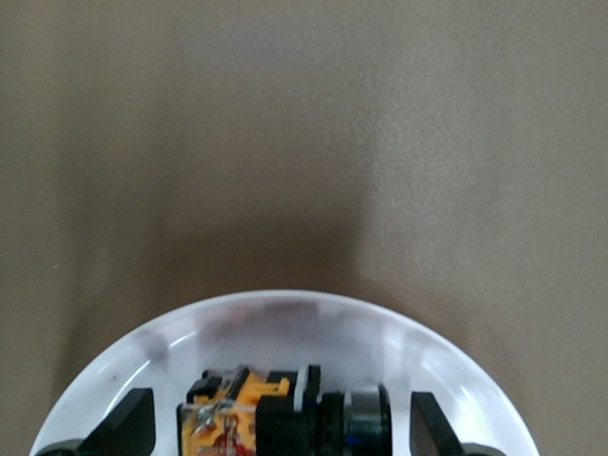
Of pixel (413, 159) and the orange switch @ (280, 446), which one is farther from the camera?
pixel (413, 159)
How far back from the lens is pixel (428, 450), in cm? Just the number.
12
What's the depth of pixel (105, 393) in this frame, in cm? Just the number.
16
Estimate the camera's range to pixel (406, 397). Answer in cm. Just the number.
15
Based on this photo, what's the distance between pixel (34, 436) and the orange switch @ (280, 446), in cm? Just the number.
10
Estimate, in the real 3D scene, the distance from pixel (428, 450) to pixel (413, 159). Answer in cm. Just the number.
9
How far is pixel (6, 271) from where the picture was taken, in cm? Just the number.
16
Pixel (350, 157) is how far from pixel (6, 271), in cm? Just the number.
13
